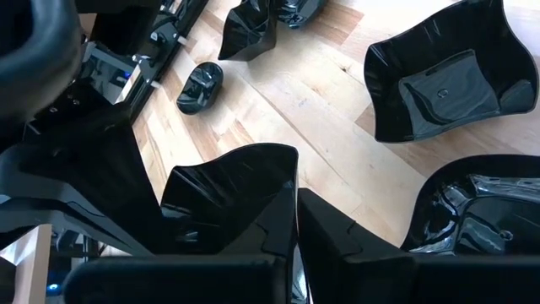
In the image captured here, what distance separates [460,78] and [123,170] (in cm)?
22.8

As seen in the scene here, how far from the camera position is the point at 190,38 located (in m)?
0.545

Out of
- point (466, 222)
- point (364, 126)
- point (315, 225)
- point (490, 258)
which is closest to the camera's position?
point (490, 258)

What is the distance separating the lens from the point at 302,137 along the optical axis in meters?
0.279

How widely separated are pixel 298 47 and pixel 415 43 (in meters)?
0.151

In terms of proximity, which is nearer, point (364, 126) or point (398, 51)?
point (398, 51)

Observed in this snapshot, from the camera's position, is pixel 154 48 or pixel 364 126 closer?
pixel 364 126

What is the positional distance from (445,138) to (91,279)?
216 mm

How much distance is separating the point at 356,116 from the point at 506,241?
0.449ft

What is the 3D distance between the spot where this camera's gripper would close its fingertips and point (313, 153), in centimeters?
15.9

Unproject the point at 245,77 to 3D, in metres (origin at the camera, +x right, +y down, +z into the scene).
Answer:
(-0.037, -0.107, 0.378)

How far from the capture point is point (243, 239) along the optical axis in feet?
0.214

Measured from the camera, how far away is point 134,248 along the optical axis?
0.140 m

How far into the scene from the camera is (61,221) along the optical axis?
125 mm

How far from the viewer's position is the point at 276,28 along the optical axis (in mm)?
359

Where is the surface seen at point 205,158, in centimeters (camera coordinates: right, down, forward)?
(-9.3, 0.5, 38.5)

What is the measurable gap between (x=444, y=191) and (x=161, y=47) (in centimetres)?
57.0

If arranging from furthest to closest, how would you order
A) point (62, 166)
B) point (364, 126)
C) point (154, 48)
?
point (154, 48) → point (364, 126) → point (62, 166)

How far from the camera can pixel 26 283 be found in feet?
0.839

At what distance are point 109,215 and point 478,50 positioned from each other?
25.1cm

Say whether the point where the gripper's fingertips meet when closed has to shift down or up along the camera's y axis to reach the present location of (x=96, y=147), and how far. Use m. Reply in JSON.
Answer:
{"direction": "up", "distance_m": 0.023}

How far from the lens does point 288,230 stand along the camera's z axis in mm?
70

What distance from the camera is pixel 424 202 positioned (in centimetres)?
16.6

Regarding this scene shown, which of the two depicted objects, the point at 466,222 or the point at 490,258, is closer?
the point at 490,258

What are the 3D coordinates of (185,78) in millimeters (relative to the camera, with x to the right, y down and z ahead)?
(-161, -142, 506)

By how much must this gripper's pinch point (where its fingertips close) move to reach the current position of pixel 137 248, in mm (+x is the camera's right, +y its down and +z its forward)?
(-79, 29, 31)

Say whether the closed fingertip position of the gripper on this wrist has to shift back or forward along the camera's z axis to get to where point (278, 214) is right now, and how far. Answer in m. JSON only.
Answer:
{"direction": "back", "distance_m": 0.030}
